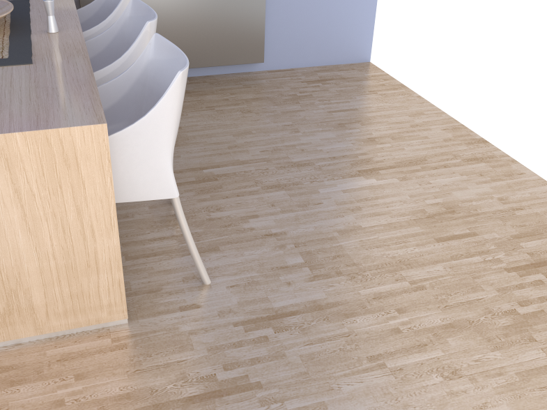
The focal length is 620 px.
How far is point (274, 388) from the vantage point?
6.00 feet

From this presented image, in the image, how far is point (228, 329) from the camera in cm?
204

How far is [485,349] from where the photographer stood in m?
2.01

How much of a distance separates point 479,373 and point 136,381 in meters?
1.04

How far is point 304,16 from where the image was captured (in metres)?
4.20

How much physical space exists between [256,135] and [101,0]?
1073 mm

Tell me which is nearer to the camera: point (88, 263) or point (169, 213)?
point (88, 263)

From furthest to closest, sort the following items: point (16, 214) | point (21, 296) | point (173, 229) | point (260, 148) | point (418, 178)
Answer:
point (260, 148) > point (418, 178) > point (173, 229) > point (21, 296) > point (16, 214)

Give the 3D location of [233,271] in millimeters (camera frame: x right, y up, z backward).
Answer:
(-149, -249, -2310)

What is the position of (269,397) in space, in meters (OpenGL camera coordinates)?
(-0.01, -0.56, -1.80)

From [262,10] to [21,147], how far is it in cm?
268

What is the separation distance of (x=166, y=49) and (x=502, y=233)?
5.09ft

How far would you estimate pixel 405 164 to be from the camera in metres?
3.12

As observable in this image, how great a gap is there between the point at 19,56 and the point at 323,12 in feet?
8.37

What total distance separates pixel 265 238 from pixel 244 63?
6.44 feet

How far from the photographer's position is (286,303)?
2.16 m

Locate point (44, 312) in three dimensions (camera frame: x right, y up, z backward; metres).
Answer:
(-0.72, -0.33, -1.91)

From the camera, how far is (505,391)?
1861mm

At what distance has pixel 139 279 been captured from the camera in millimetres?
2247

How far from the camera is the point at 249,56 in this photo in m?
4.12

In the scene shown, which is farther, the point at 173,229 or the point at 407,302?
the point at 173,229

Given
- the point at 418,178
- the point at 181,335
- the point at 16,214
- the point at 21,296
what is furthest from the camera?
the point at 418,178

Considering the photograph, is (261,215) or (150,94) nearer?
(150,94)
